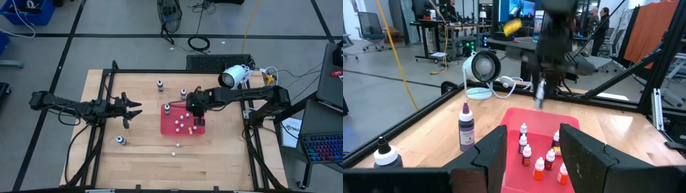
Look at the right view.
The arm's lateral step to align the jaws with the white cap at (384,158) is 8 inches to the left.
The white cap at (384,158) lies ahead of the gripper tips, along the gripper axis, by 4 inches.
